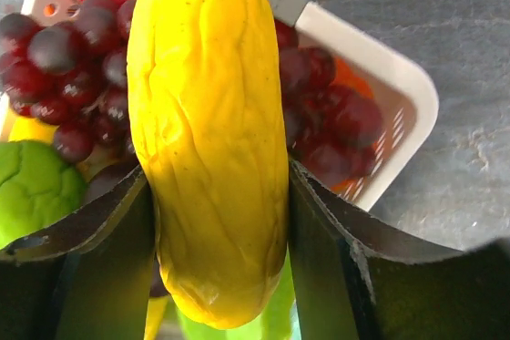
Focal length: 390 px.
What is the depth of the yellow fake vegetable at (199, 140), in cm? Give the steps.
Physical span ~ 4.6 cm
Opposite edges: (134, 146), (285, 133)
Span in the image = sqrt((285 - 134)**2 + (146 - 133)**2) = 152 px
Distance = focal length * physical span / span in the image = 390 * 4.6 / 152 = 11.8 cm
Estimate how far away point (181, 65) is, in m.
0.107
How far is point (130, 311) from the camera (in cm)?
9.7
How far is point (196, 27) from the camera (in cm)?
10.7
